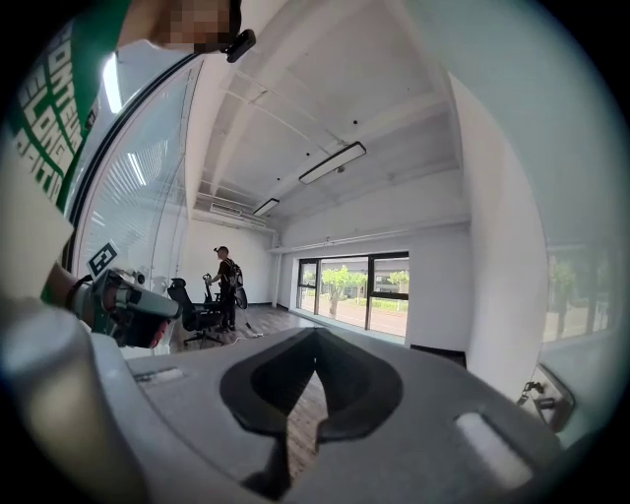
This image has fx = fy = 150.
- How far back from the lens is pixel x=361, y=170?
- about 2.839 m
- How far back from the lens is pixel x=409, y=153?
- about 2.123 m
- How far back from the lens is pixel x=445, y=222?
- about 1.867 m
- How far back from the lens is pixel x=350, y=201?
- about 3.680 m
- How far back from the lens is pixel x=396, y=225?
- about 2.639 m
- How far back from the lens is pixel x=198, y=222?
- about 4.203 m
